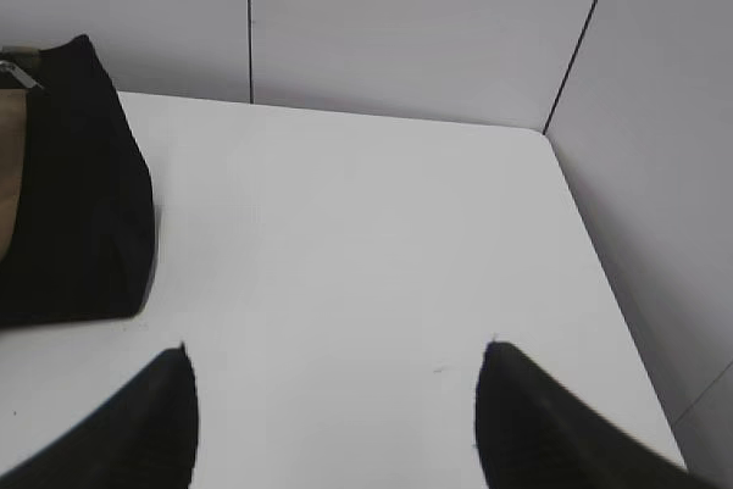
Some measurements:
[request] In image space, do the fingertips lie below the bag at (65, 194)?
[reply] yes
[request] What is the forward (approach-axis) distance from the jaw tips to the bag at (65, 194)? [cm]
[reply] 31.7 centimetres
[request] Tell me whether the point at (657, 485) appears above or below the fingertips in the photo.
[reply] below
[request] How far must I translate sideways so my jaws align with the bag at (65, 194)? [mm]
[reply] left by 189 millimetres
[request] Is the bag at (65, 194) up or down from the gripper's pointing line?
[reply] down
